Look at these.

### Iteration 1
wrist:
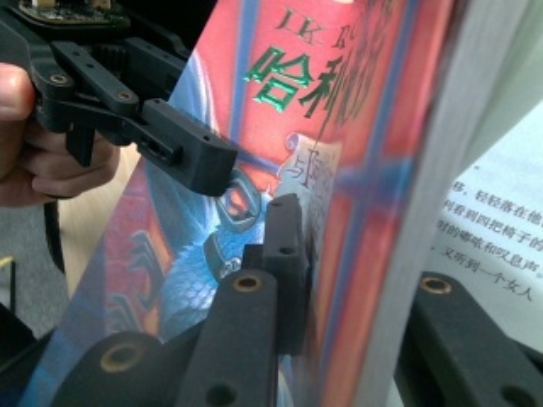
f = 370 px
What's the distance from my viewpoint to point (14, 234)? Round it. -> Its depth is about 159 cm.
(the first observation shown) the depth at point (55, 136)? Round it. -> It's about 20 cm away.

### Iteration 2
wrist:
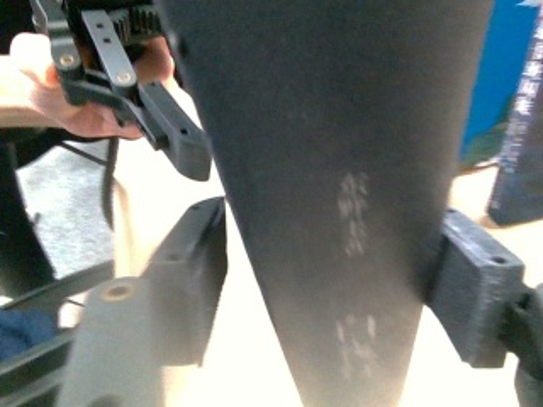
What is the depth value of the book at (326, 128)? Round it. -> The camera is 5 cm from the book at (326, 128).
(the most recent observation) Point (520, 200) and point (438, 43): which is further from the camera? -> It would be point (520, 200).

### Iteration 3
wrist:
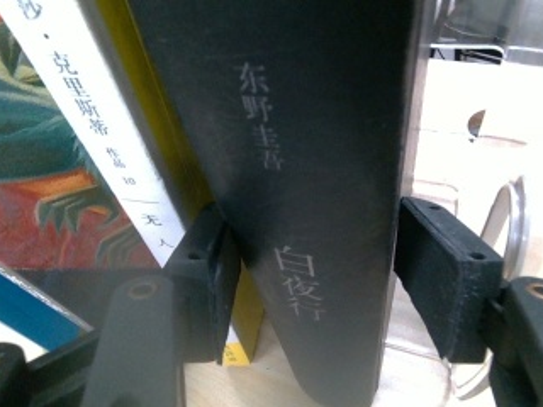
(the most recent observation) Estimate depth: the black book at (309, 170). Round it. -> About 6 cm from the camera.
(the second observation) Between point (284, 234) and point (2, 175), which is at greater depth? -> Probably point (2, 175).
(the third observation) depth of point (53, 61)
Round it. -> That's 6 cm.
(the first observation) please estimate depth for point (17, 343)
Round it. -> Roughly 48 cm from the viewpoint.
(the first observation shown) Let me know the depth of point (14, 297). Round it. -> About 133 cm.
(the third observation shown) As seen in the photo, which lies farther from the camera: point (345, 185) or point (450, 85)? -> Point (450, 85) is more distant.
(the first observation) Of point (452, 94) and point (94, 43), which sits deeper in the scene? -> The more distant is point (94, 43).
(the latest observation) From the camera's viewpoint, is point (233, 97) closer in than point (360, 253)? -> Yep
